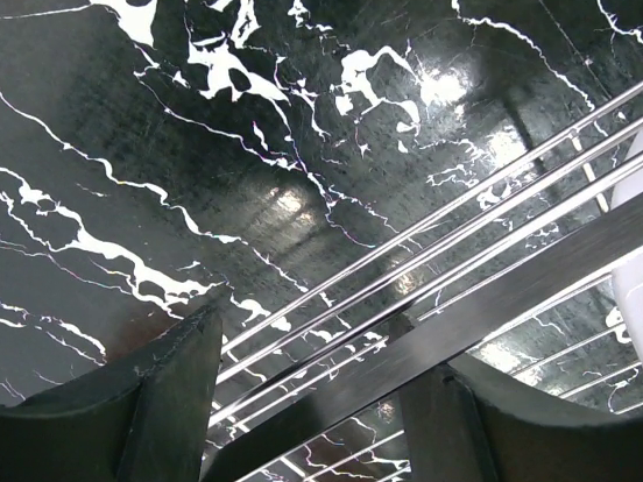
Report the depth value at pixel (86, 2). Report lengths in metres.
0.160 m from the camera.
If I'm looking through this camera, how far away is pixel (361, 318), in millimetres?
Depth: 230 mm.
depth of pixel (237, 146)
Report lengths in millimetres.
Its depth is about 187 mm.
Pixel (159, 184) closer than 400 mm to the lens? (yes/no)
Yes
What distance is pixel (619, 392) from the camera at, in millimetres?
It's about 269 mm away.
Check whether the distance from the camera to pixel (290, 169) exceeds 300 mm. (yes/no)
No
